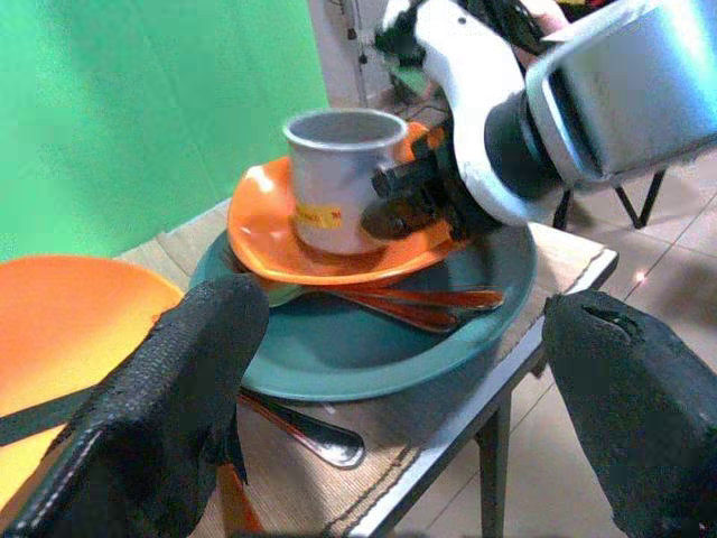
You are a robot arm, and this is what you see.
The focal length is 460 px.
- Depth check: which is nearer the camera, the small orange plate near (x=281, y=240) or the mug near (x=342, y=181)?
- Closer: the mug
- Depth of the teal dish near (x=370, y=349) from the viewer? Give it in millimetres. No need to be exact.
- Roughly 278mm.
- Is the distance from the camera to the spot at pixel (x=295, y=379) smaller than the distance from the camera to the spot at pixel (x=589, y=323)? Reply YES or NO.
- NO
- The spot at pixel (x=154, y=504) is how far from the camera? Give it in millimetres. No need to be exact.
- The depth is 62mm.
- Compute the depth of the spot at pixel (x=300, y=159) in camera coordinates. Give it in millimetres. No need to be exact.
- It's roughly 279mm from the lens.
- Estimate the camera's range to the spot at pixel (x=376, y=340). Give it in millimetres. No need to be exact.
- About 281mm from the camera.
